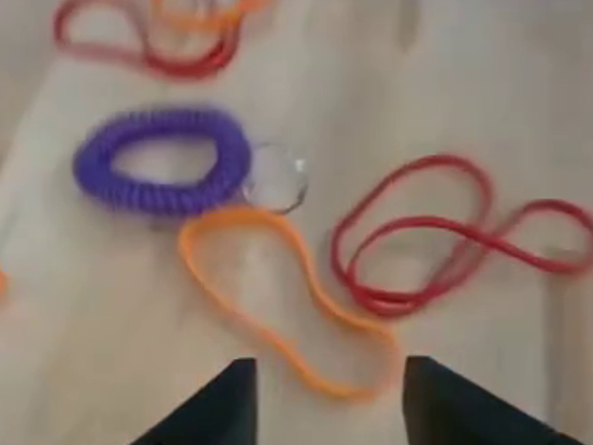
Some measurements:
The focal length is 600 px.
Input: Is the purple coil located at (165, 155) to the gripper's left or to its right?
[A] right
[B] left
Output: B
Input: What distance separates the purple coil located at (165, 155) from the camera?
[A] 39.0 centimeters
[B] 19.8 centimeters
[C] 5.1 centimeters
[D] 10.1 centimeters
Output: B
Input: What is the vertical displacement of the purple coil located at (165, 155) from the gripper axis in the end effector's frame?
[A] up: 2.8 centimeters
[B] down: 2.8 centimeters
Output: A
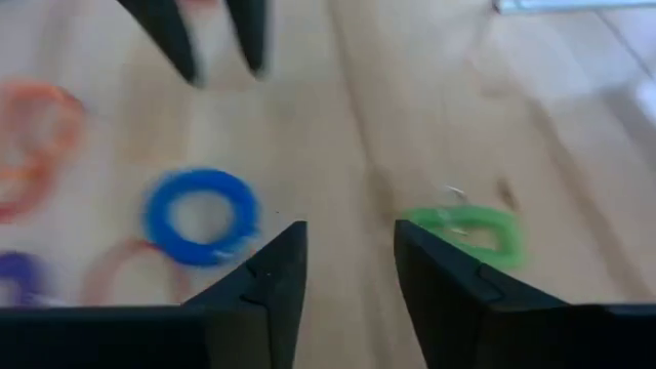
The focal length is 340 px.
Input: Is the green coil located at (466, 231) to the gripper's left or to its right?
[A] right
[B] left
Output: A
Input: What distance separates the green coil located at (466, 231) from the camera?
[A] 29.2 centimeters
[B] 16.5 centimeters
Output: B
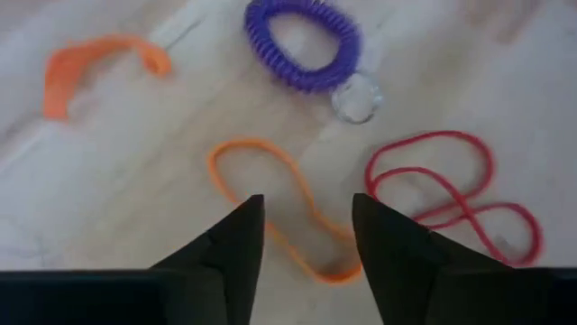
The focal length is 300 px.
Input: What distance separates the purple coil located at (302, 41) from the camera?
[A] 7.3 centimeters
[B] 13.9 centimeters
Output: B
